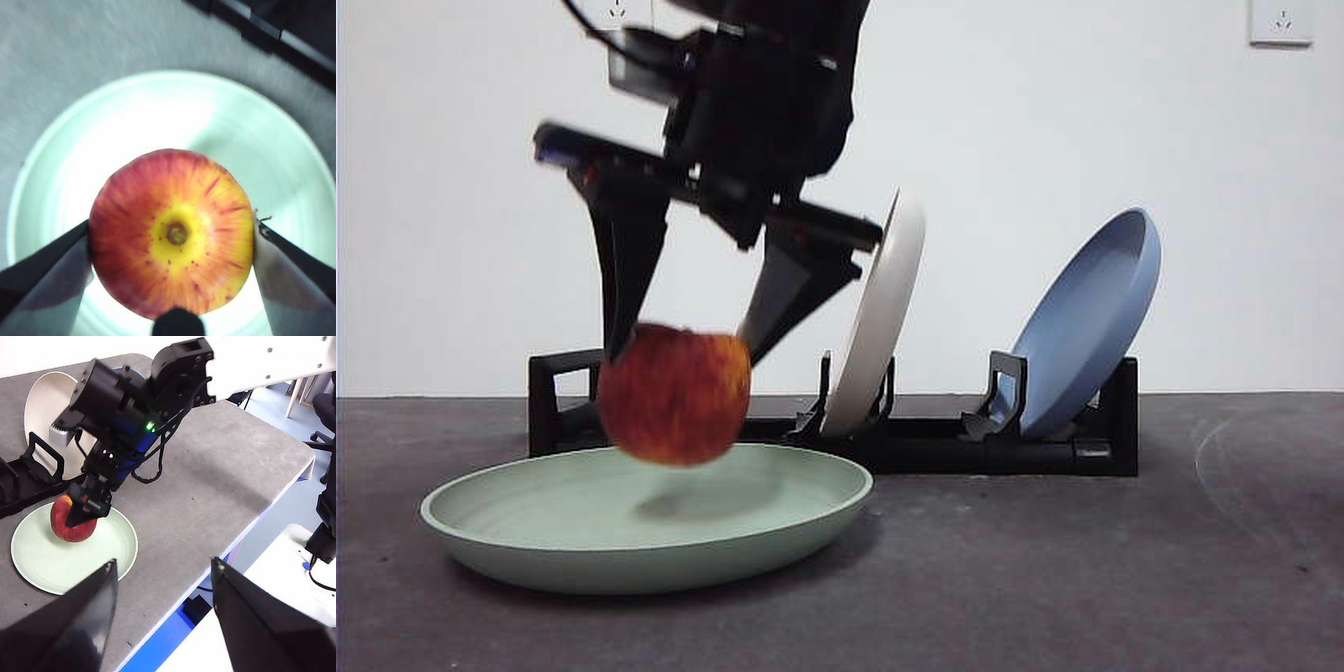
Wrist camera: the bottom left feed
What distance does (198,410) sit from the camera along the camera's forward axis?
100.2 centimetres

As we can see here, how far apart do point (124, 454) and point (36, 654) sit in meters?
0.343

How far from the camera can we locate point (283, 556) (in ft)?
2.106

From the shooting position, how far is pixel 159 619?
1.598 feet

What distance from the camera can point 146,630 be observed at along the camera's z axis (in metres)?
0.470

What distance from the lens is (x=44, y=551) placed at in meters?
0.519

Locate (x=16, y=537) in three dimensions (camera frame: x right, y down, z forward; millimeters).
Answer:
(-242, 53, 507)

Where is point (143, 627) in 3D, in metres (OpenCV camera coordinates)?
(-0.036, 0.184, 0.473)

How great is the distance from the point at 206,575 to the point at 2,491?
15.63 inches

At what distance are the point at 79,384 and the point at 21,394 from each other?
58.8 cm

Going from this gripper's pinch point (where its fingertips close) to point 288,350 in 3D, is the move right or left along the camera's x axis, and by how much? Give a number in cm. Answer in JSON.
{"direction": "right", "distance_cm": 13.0}

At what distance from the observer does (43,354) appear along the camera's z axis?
0.940 meters

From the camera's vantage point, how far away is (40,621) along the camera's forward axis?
0.083 m

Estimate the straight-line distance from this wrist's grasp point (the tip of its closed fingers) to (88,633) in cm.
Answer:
4.5

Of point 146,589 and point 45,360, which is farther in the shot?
point 45,360

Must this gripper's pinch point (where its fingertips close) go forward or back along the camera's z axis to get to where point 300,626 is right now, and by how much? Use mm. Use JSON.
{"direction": "back", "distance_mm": 53}

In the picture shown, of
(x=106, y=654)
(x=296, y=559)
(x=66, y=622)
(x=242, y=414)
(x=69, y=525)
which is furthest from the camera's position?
(x=242, y=414)

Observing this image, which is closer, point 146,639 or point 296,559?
point 146,639

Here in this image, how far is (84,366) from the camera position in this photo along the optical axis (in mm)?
1034

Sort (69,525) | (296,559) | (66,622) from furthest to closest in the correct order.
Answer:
(296,559)
(69,525)
(66,622)

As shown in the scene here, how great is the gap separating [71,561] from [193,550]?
0.727 feet

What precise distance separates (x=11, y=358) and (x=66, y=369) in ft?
0.545

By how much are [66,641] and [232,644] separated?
0.055 meters

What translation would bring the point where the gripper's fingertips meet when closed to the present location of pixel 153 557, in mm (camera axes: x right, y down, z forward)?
(-24, 69, 434)

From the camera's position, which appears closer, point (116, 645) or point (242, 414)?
point (116, 645)

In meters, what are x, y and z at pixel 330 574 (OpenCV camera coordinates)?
(0.320, 0.138, 0.631)

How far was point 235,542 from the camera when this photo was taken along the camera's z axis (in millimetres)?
648
